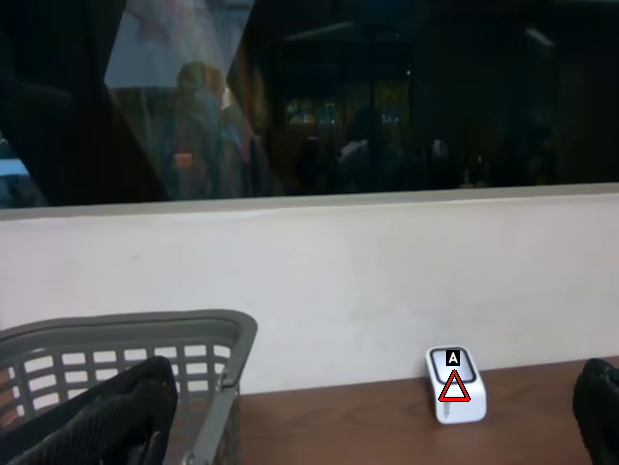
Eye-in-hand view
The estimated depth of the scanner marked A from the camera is 0.713 metres.
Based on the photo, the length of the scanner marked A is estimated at 0.132 metres.
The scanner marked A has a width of 0.088 metres.
